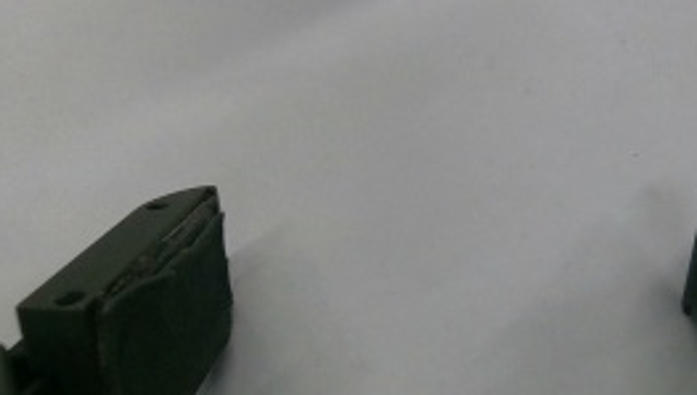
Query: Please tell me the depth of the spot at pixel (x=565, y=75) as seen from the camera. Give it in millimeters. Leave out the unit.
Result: 120
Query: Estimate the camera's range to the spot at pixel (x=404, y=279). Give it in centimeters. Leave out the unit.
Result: 10.2
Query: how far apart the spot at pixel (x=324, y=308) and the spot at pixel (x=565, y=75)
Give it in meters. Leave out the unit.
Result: 0.071
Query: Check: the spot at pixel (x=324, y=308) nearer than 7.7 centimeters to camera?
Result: No
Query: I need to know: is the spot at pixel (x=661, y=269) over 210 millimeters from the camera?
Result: No
